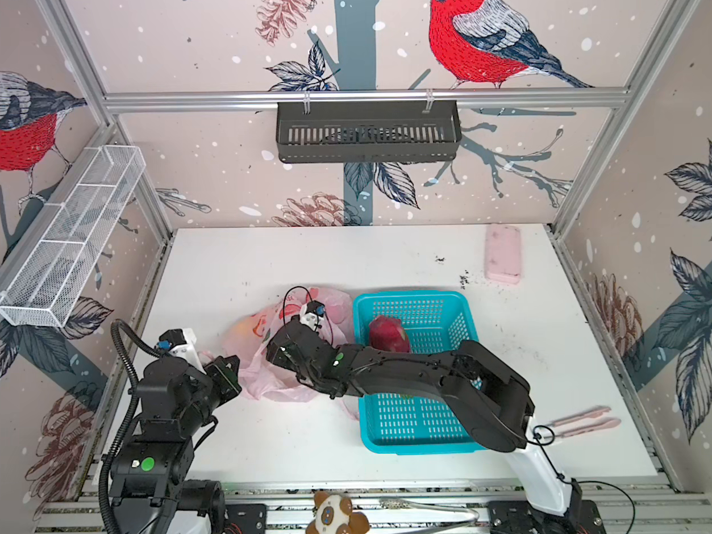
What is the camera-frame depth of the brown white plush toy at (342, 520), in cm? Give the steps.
Actual size ~ 10.5 cm
Edge pixels: (314, 514), (371, 526)
Size in pixels = sqrt((371 - 314)**2 + (526 - 514)**2) = 58 px
Focal length ~ 410 px
Distance from the camera = focal length * actual size / size in pixels = 410 * 10.5 / 58 = 74.2 cm
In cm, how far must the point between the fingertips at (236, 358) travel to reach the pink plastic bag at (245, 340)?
17.4
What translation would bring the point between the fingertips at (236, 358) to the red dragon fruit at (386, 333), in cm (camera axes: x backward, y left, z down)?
-15.9, -29.3, -1.8
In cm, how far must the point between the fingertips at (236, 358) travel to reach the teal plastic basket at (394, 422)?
36.1
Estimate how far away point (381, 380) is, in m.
0.63
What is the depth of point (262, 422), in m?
0.87
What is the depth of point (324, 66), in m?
0.94
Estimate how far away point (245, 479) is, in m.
0.80
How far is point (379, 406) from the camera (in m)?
0.90
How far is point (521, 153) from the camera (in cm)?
111.1
